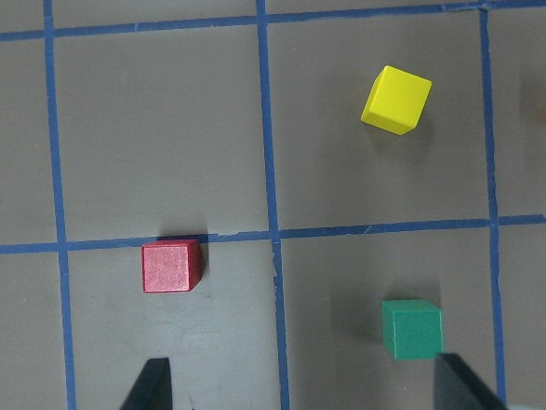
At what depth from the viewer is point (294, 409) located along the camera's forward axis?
0.480 m

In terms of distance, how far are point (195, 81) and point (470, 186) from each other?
1.065 feet

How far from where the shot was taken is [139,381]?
0.416 feet

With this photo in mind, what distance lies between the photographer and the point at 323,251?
1.574ft

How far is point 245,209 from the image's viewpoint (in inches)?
18.92

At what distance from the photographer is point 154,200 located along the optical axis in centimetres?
48.1

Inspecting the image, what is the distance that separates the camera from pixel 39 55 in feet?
1.576

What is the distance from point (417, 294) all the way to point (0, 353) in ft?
1.557

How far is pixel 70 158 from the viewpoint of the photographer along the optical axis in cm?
48.1

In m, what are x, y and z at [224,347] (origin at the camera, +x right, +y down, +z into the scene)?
(-0.054, 0.159, 0.481)

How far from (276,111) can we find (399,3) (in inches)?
7.05

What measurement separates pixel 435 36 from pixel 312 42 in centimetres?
13.5

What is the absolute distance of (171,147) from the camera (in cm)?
48.1

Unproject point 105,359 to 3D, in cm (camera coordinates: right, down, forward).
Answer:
(-18.9, 17.4, 48.2)

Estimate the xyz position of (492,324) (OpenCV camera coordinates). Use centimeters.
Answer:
(24.3, 13.2, 47.9)

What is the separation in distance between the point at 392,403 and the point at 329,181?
0.840 feet

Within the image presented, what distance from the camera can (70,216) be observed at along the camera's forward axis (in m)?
0.481

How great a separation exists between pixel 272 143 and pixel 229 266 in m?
0.144
